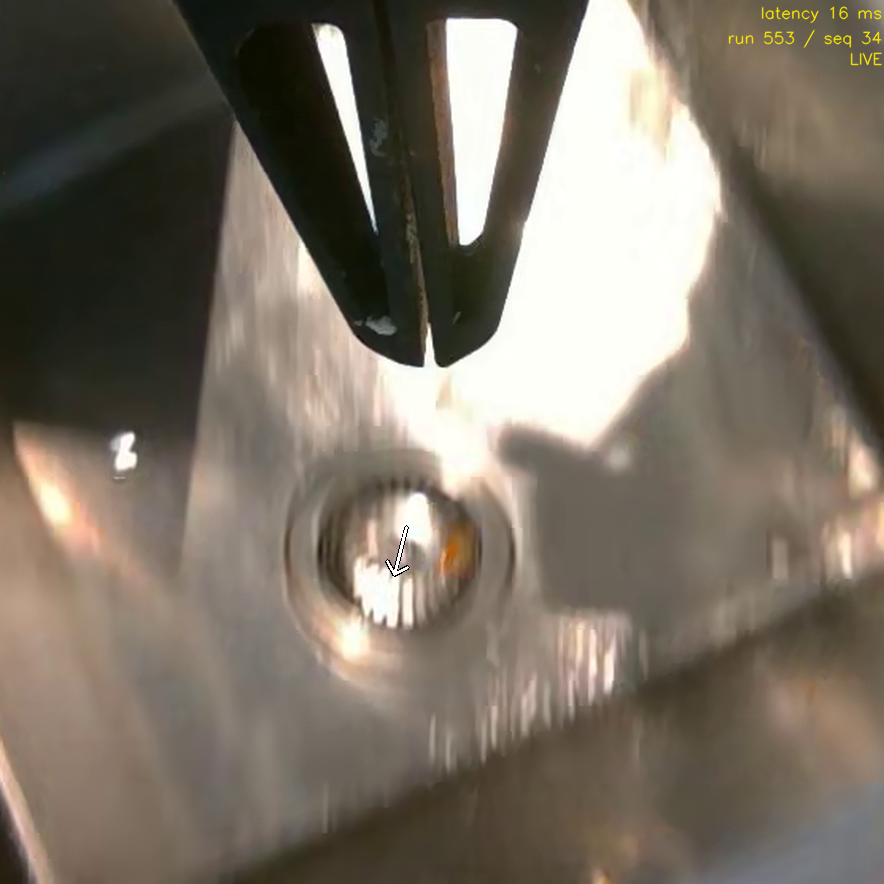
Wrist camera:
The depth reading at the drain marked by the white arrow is 506mm.
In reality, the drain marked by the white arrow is 113mm wide.
